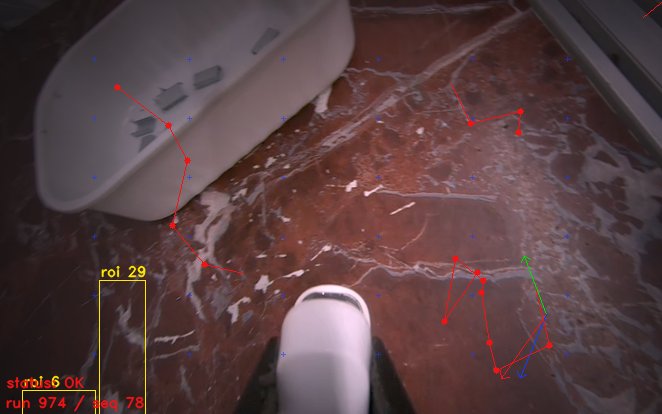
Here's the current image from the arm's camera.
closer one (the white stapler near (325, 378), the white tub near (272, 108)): the white stapler
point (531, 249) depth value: 0.150 meters
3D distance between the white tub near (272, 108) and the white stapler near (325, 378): 0.163 meters
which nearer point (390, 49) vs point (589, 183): point (589, 183)
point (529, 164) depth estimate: 0.162 meters
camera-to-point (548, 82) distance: 0.172 meters
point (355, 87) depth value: 0.215 meters
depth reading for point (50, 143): 0.212 meters
